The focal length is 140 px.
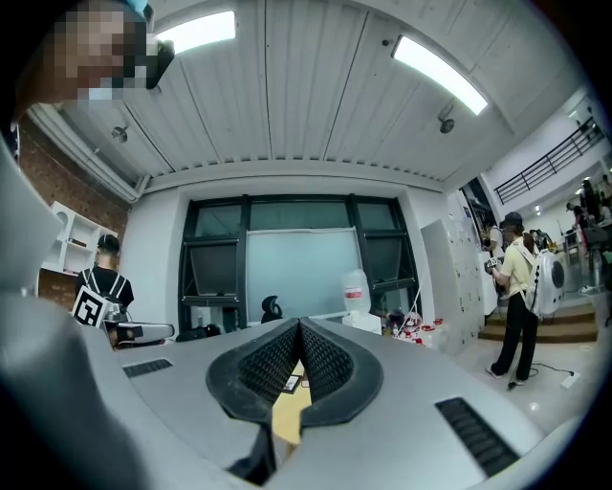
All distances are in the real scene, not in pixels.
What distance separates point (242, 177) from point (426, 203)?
9.799ft

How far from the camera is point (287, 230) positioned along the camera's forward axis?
6.513 feet

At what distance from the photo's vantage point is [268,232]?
1943mm

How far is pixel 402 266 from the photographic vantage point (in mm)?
2167

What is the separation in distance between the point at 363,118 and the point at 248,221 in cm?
193.2

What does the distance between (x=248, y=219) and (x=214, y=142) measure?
1.091 m

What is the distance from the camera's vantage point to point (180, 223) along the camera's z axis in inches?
64.86

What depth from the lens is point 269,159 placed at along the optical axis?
69.15 inches

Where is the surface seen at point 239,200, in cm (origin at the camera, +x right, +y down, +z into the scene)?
(-97.3, -66.7, 200.1)

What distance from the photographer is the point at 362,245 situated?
1.960 metres

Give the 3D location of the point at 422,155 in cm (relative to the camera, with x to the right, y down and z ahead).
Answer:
(178.9, -137.0, 163.8)

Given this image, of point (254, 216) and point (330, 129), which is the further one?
point (254, 216)

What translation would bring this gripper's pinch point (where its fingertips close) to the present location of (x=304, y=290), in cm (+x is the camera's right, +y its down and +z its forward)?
(0.3, 52.8, 170.6)

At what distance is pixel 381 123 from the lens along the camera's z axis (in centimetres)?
126.4

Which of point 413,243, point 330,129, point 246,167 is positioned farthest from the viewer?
point 413,243

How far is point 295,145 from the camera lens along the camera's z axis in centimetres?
159.0

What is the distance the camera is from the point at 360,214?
2.300 meters

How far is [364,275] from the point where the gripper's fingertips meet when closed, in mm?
1432

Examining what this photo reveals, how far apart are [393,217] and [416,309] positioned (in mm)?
1594

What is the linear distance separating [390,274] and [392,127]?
2125 millimetres

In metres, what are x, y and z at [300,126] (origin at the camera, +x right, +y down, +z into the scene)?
(-0.045, -1.306, 1.336)

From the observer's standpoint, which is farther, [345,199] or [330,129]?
[345,199]

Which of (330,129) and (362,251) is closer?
(330,129)

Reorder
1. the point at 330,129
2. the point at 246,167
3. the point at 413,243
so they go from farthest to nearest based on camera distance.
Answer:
the point at 413,243
the point at 246,167
the point at 330,129

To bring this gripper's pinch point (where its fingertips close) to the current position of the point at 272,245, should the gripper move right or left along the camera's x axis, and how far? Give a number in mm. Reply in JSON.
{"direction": "left", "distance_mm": 432}

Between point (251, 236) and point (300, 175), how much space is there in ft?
3.485

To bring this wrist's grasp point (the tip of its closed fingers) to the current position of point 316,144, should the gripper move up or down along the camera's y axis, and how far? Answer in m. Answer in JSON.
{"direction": "up", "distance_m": 1.306}
